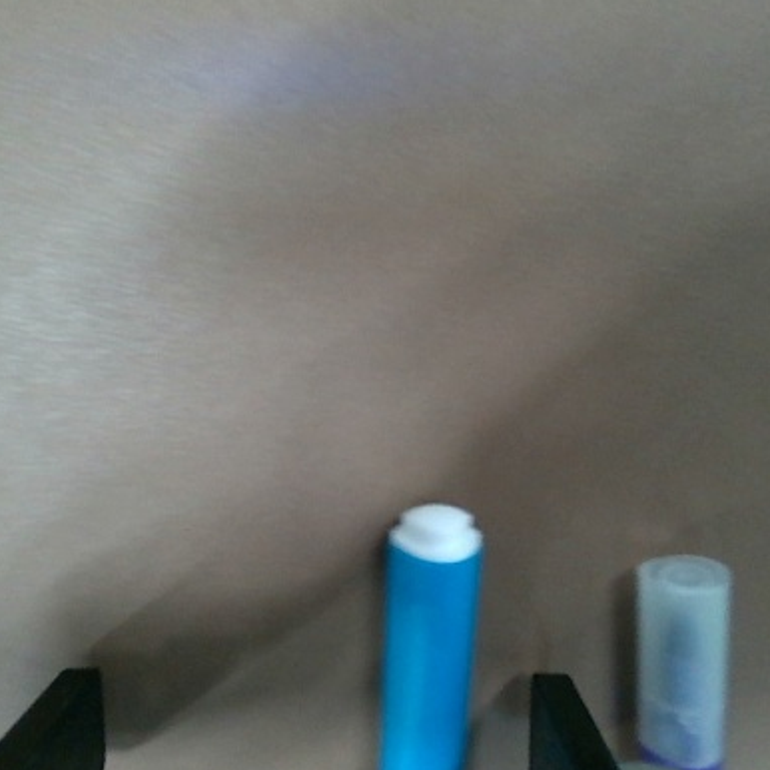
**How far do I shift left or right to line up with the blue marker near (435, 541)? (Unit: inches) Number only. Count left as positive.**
-0.8

